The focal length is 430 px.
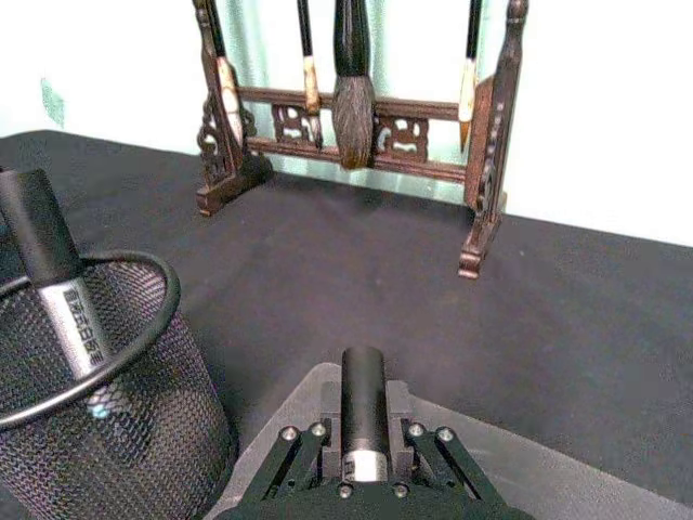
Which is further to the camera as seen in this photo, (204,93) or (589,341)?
(204,93)

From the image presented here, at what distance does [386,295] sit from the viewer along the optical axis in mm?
295

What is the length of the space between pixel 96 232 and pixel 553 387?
39.5cm

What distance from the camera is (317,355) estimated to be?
0.254 meters

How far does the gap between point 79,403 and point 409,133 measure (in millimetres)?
271

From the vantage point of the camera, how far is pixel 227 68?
1.159 feet

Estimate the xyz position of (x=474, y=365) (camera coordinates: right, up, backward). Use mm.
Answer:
(73, -59, -238)

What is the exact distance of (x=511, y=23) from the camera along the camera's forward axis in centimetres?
24.7

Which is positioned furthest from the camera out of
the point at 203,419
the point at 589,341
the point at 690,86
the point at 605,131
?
the point at 605,131

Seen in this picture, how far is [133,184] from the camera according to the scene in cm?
48.4

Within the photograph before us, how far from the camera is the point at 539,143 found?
1.080 feet

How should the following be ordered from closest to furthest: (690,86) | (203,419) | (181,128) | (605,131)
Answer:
(203,419) → (690,86) → (605,131) → (181,128)

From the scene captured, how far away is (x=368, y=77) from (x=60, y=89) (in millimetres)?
575

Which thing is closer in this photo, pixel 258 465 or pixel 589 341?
pixel 258 465

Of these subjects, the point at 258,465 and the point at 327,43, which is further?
the point at 327,43

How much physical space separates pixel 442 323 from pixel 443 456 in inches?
5.63

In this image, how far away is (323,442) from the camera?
0.134 metres

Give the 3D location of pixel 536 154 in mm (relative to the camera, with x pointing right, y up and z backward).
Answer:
(152, 84, -334)

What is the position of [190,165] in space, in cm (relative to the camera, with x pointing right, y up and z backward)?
(-18.9, 11.7, -52.2)

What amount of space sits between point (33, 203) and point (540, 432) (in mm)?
239

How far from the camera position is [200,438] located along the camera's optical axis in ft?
0.572

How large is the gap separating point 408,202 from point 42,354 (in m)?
0.306

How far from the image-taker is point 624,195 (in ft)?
1.040
